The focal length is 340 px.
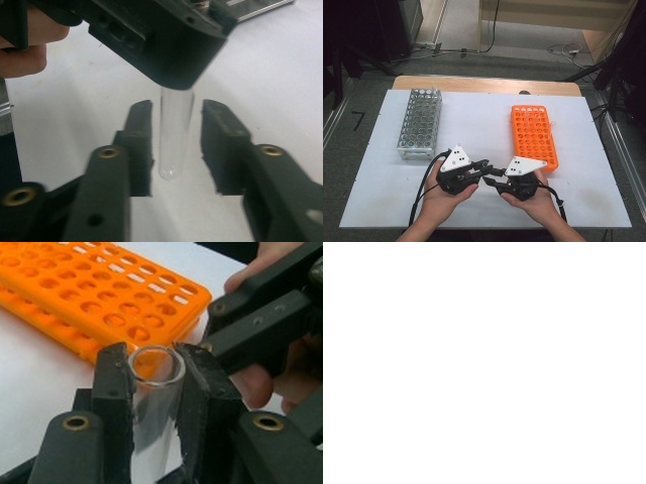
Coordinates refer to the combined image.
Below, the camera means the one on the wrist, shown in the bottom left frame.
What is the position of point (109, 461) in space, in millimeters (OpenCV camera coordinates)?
(-13, 25, 84)

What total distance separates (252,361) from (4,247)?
0.844ft

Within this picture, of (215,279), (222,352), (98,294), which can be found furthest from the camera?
(215,279)

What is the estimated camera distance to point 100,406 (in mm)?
79

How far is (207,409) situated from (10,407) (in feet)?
0.64

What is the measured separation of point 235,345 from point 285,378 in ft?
0.17

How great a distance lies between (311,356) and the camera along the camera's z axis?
6.79 inches

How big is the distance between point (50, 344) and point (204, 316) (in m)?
0.17

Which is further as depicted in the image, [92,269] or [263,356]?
[92,269]

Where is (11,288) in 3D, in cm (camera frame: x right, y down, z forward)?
(-12.7, -6.3, 27.0)

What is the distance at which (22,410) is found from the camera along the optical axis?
0.763ft

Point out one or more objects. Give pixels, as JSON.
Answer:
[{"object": "clear tube", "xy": [150, 420]}]

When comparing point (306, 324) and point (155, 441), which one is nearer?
point (155, 441)

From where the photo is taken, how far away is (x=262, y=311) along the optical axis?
0.14 m

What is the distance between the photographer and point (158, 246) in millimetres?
472

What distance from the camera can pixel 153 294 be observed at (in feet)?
0.96

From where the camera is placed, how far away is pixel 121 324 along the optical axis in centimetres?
26.0

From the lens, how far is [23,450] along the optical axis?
0.694 ft
